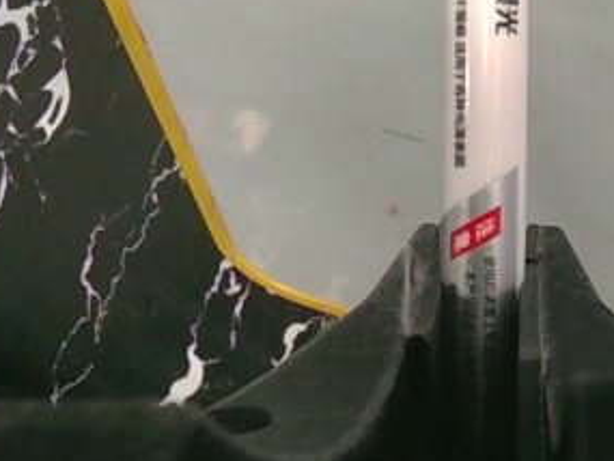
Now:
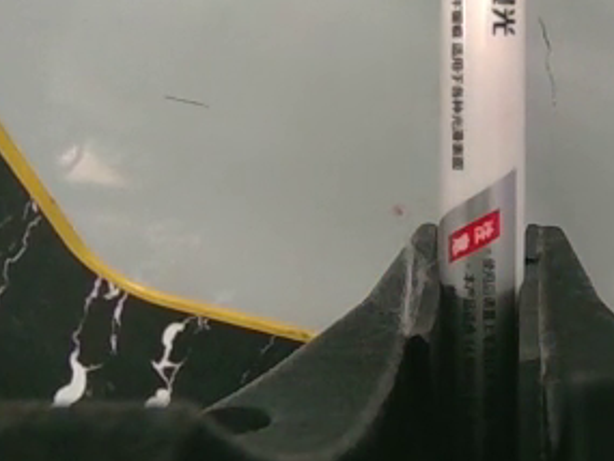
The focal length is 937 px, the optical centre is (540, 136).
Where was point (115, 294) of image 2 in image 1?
[236, 290]
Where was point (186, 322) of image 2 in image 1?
[310, 322]
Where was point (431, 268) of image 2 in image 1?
on the gripper
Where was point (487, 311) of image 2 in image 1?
on the gripper
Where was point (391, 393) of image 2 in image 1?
on the gripper
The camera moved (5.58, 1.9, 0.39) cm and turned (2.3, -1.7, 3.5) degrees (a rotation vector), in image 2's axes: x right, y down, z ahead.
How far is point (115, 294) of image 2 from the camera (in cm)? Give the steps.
Same point in image 1: (236, 290)
Lens distortion: small
Without the rotation = (236, 290) rotated by (-2.3, 1.7, -3.5) degrees = (275, 345)
Shift in x = 275 - 115 = 160 px
Pixels from centre = 275 - 540 = -265 px
Depth = (focal length · move right - pixels from centre · move ahead) / shift = (937 · 5.58 - (-265) · 0.39) / 160 = (5228.46 - (-103.35)) / 160 = 5331.81 / 160 = 33.3 cm
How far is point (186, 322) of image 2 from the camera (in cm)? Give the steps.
Same point in image 1: (310, 322)
Lens distortion: small
Without the rotation = (310, 322) rotated by (-2.3, 1.7, -3.5) degrees = (350, 373)
Shift in x = 350 - 186 = 164 px
Pixels from centre = 350 - 540 = -190 px
Depth = (focal length · move right - pixels from centre · move ahead) / shift = (937 · 5.58 - (-190) · 0.39) / 164 = (5228.46 - (-74.1)) / 164 = 5302.56 / 164 = 32.3 cm
